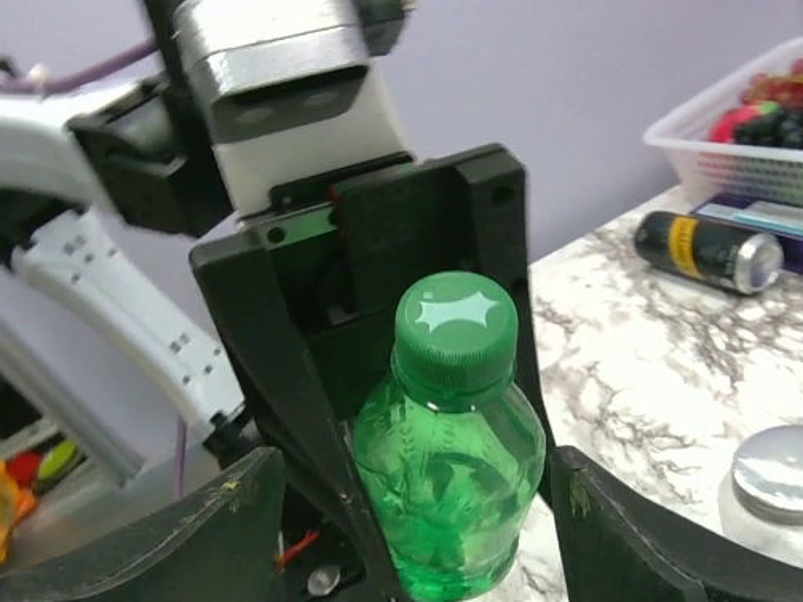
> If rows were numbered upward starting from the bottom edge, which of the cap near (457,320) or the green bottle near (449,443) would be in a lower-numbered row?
the green bottle
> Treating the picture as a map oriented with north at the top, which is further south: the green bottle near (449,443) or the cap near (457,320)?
the green bottle
